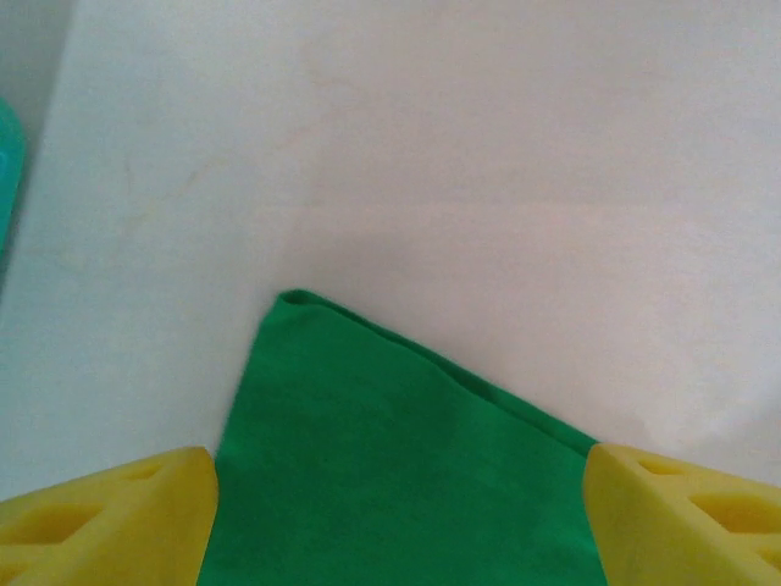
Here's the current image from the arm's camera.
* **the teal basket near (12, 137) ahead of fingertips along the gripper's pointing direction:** 6.0 cm
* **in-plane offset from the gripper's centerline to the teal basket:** 10.1 cm to the left / 5.5 cm up
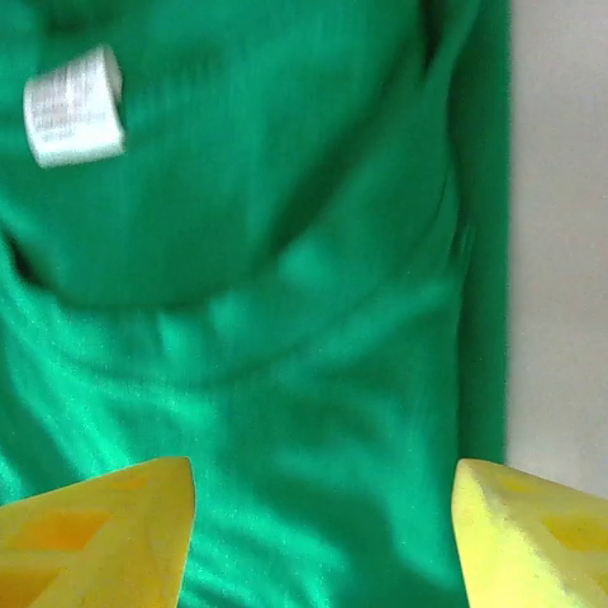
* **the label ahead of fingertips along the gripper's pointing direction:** 7.1 cm
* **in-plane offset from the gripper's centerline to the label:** 6.7 cm to the left / 6.1 cm up
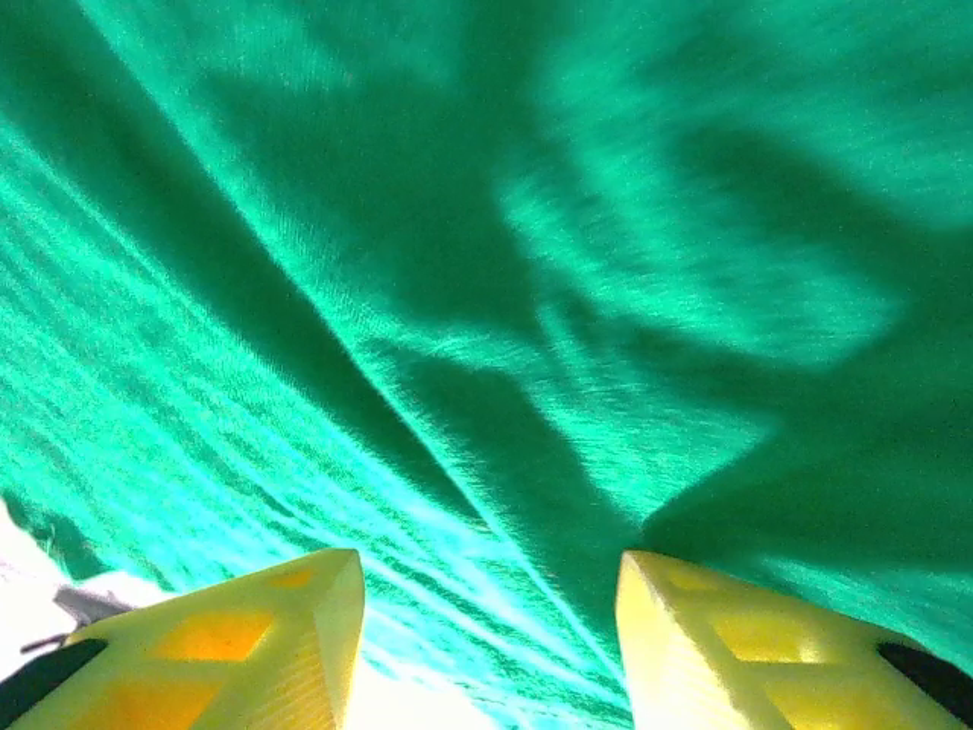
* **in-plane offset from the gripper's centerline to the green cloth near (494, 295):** 0.0 cm to the right / 4.7 cm up
